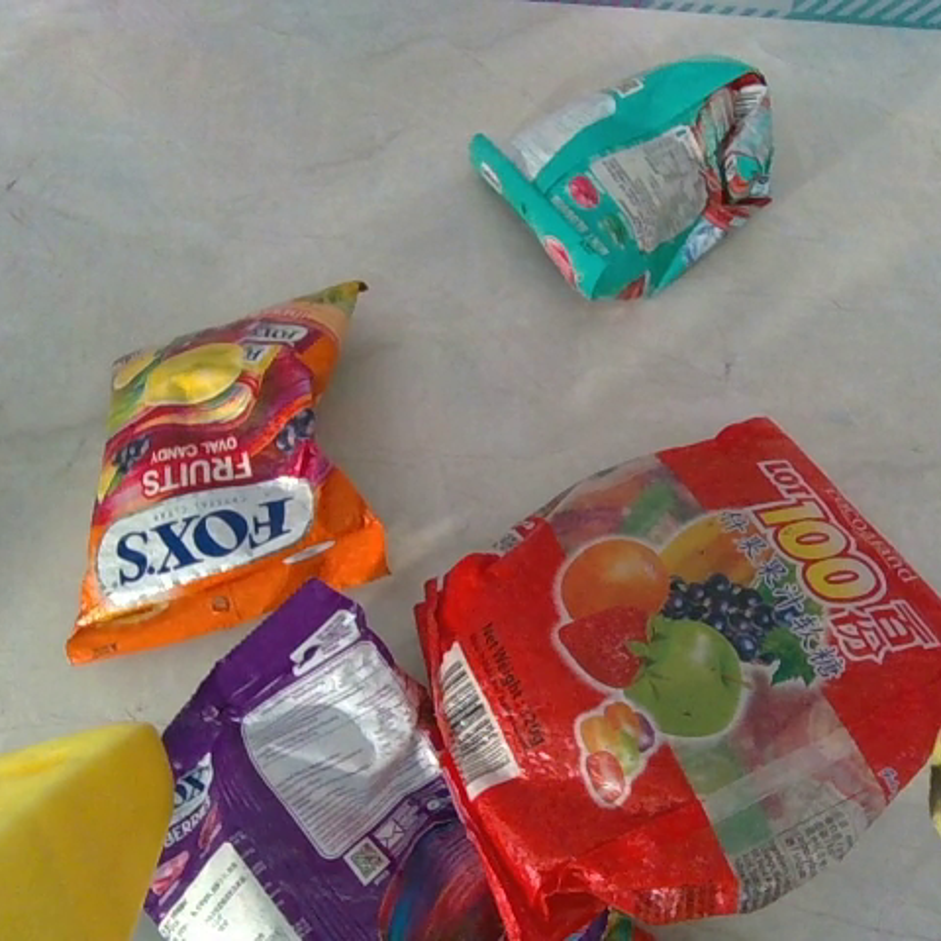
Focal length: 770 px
**What's the grasp width for the teal packet near (630, 181)? Answer in centimeters.**
approx. 11.4cm

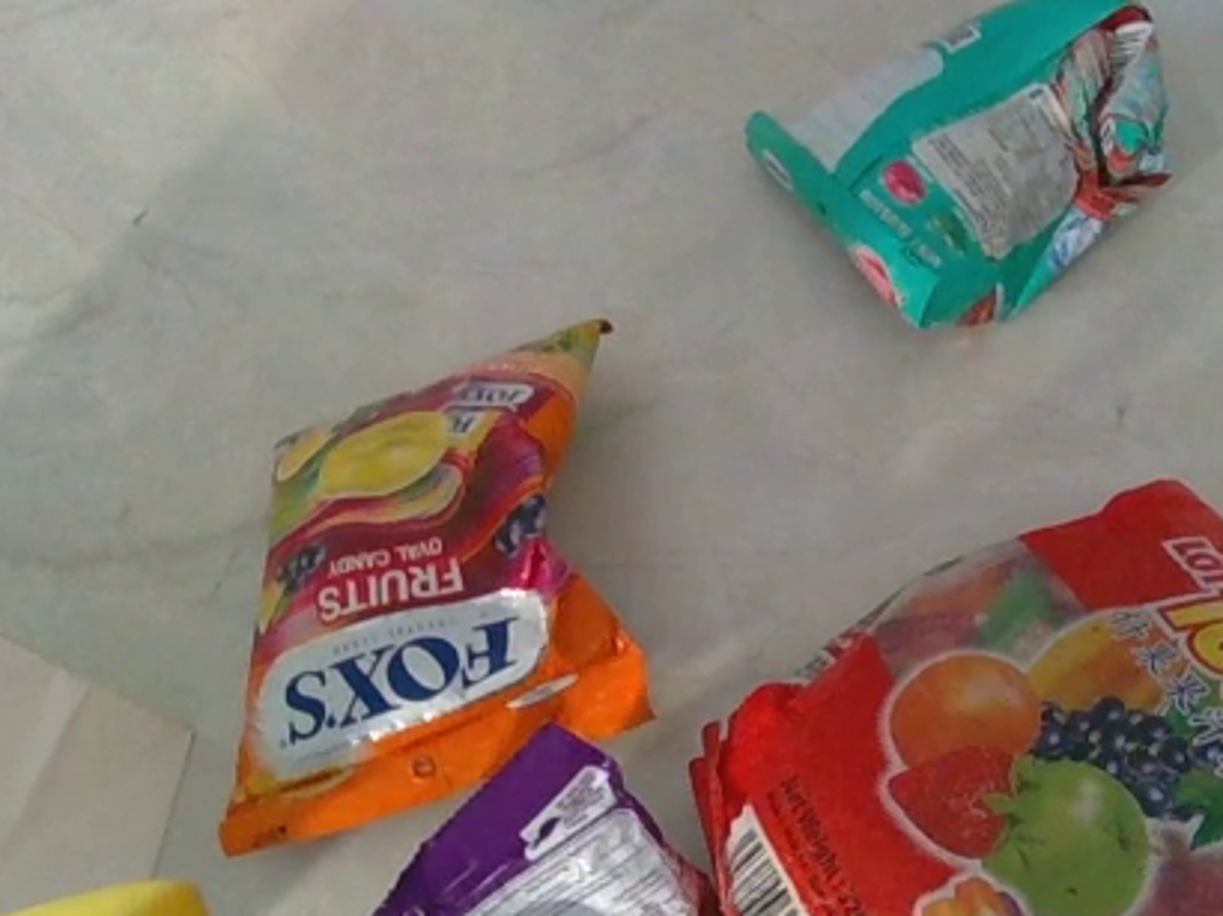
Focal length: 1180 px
**What's the grasp width for the green packet near (964, 165)? Answer in centimeters.**
approx. 11.2cm

